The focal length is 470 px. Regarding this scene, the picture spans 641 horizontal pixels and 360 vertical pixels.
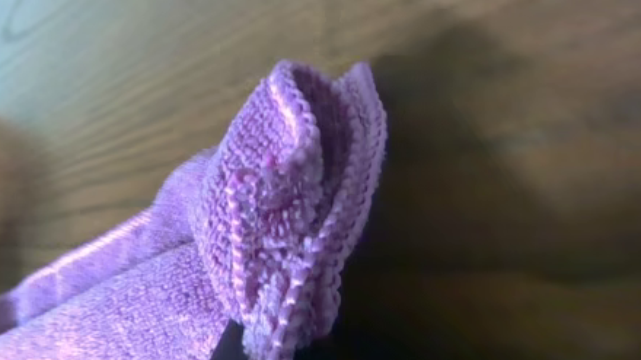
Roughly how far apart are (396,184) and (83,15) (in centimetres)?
23.3

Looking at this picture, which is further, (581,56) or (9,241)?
(9,241)

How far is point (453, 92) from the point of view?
0.105m

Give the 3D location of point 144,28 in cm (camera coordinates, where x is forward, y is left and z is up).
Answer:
(20.2, 7.8, 6.8)

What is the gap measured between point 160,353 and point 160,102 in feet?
0.313

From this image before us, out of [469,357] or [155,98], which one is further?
[155,98]

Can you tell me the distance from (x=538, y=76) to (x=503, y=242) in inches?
1.28

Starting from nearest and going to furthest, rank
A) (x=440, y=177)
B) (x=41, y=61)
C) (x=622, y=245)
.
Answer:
(x=622, y=245)
(x=440, y=177)
(x=41, y=61)

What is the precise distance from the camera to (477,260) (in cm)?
9.4

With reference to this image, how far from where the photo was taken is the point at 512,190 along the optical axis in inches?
3.69

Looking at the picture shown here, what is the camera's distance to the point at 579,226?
0.086 meters

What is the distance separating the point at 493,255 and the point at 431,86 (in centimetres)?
3.9

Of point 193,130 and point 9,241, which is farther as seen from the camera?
point 9,241

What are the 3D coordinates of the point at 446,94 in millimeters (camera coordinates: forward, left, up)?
(106, -27, 19)

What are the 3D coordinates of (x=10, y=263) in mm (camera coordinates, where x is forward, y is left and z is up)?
(241, 170, -46)

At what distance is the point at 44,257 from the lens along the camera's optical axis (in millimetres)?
215

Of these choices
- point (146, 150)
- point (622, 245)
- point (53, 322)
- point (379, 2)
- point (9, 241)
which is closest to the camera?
point (622, 245)

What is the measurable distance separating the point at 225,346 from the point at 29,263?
0.200m

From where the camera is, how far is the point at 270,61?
0.144 meters

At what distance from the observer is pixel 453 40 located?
108 millimetres

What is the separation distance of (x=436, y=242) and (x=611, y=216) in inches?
1.18

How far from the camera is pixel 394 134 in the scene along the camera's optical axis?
0.112m

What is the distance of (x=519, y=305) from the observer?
8.8 cm
